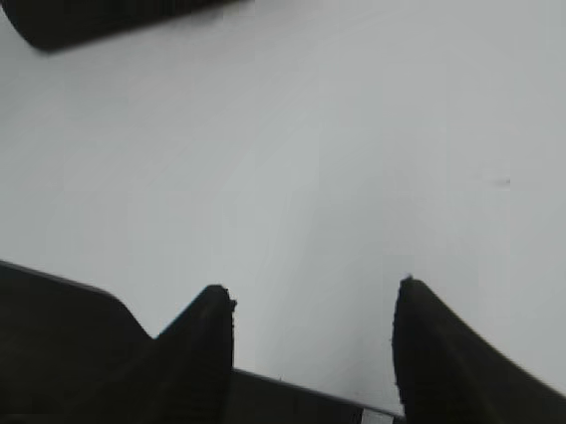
**Question:** my fingertips and the bag @ (x=101, y=21), less than 800 millimetres apart? (yes/no)
**Answer:** yes

